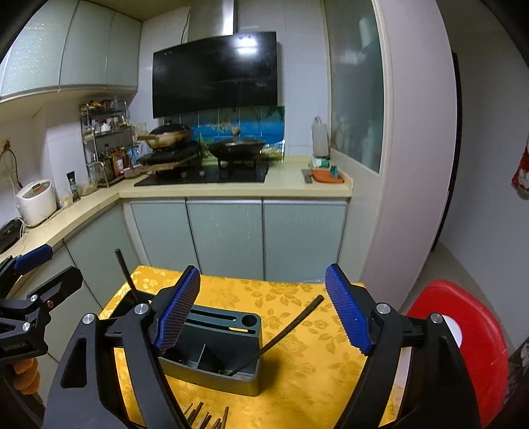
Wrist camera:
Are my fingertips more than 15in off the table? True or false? False
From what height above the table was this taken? The camera is at 14.9in.
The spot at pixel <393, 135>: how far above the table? Its height is 14.4in.
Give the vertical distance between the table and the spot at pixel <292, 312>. It's 0.0in up.
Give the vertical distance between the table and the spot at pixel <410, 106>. It's 18.4in up.
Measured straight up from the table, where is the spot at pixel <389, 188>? Its height is 7.8in.
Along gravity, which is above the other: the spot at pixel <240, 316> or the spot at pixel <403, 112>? It's the spot at pixel <403, 112>.
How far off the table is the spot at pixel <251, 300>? Its height is 0.0in.
